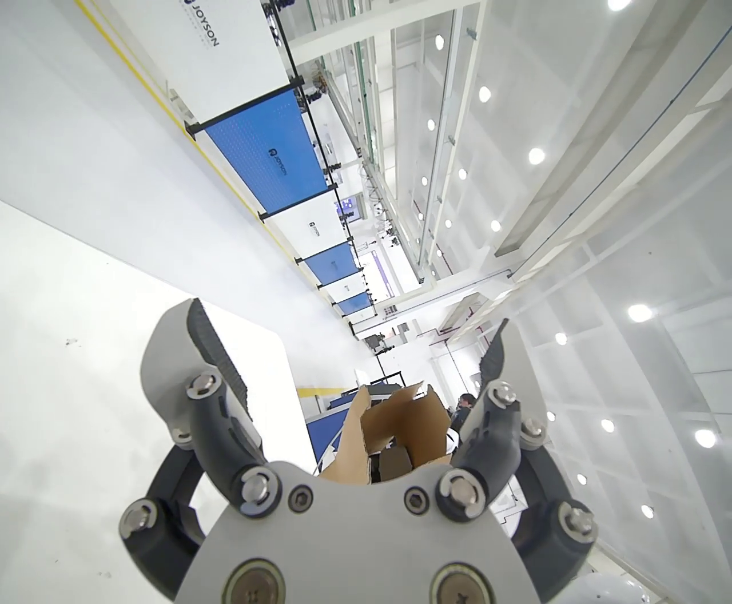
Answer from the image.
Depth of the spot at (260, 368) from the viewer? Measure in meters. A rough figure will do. It's 0.7 metres away.
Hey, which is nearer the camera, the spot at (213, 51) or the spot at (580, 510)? I'd say the spot at (580, 510).
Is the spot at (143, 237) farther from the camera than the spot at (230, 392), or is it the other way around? The spot at (143, 237) is farther.
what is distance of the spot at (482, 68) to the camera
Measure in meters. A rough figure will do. About 3.8 metres.
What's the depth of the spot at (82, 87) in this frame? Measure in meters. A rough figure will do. It's 1.3 metres away.
